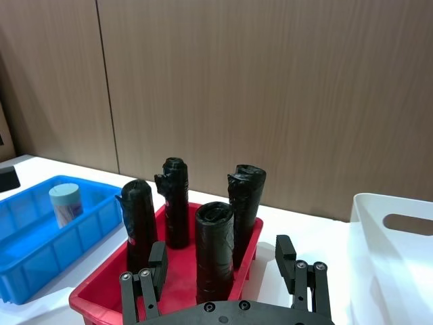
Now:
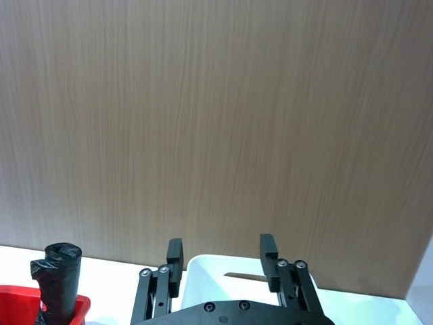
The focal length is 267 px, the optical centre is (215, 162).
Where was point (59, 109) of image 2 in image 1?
[227, 60]
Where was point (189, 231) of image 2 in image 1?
[337, 180]
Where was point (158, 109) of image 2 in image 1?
[323, 54]
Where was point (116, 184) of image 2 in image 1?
[270, 130]
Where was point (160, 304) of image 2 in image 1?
on the gripper
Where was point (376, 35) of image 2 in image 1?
out of view
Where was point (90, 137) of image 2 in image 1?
[252, 85]
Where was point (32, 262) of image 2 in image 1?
[228, 175]
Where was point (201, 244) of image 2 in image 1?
[348, 194]
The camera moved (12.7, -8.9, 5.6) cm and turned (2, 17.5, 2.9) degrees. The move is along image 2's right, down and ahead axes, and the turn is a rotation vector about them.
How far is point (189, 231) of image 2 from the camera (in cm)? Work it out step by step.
In image 1: (337, 180)
Lens distortion: small
Without the rotation = (337, 180) rotated by (-2, -17.5, -2.9) degrees = (249, 184)
Shift in x = 249 − 189 = 60 px
Pixels from centre = 249 − 215 = 34 px
Depth = (focal length × move right − pixels from centre × move ahead) ÷ shift = (267 × 12.7 − 34 × 5.6) ÷ 60 = (3390.9 − 190.4) ÷ 60 = 3200.5 ÷ 60 = 53.3 cm
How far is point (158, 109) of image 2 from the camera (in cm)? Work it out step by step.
In image 1: (323, 54)
Lens distortion: small
Without the rotation = (323, 54) rotated by (-2, -17.5, -2.9) degrees = (231, 69)
Shift in x = 231 − 158 = 73 px
Pixels from centre = 231 − 215 = 16 px
Depth = (focal length × move right − pixels from centre × move ahead) ÷ shift = (267 × 12.7 − 16 × 5.6) ÷ 73 = (3390.9 − 89.6) ÷ 73 = 3301.3 ÷ 73 = 45.2 cm
